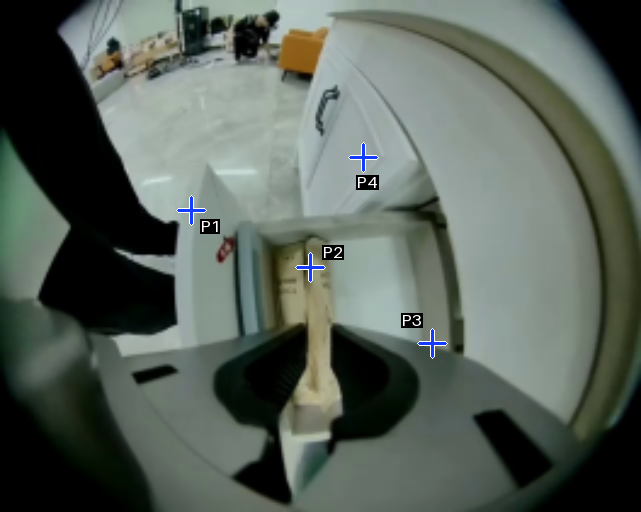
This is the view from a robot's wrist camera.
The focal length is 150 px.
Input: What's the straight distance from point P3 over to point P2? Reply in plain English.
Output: That's roughly 208mm.
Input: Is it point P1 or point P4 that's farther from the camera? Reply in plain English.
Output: Looks like point P4.
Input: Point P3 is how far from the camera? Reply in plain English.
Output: Looks like 171mm.
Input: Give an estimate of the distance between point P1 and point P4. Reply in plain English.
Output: Estimated: 219mm.
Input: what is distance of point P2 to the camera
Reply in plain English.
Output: Its depth is about 170mm.
